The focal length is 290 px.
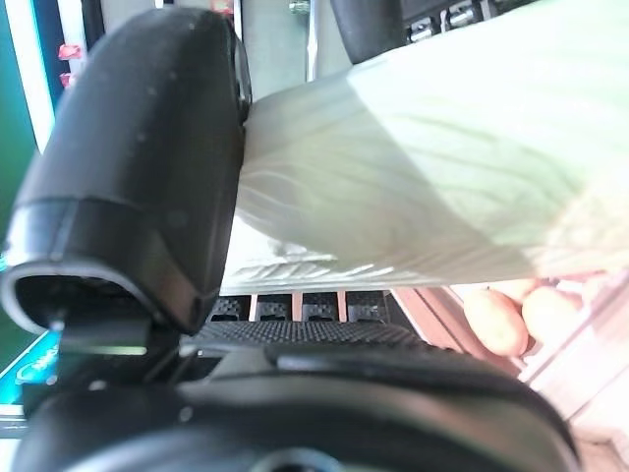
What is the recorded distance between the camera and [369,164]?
9.0 cm

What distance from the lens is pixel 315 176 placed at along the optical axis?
0.090 metres

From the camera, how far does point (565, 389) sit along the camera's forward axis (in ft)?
0.852

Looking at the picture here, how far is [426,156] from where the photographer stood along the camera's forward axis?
0.292 feet

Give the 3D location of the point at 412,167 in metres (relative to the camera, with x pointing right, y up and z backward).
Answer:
(0.037, 0.021, -0.090)

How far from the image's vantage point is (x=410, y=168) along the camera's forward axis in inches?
3.53

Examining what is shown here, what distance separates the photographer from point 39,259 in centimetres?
4.6

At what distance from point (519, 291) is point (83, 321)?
0.440 metres

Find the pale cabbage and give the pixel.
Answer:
(424,166)

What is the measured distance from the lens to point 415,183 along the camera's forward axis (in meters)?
0.090

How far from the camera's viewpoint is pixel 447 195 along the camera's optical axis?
0.294 ft

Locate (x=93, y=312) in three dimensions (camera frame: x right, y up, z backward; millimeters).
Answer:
(-35, -14, -53)
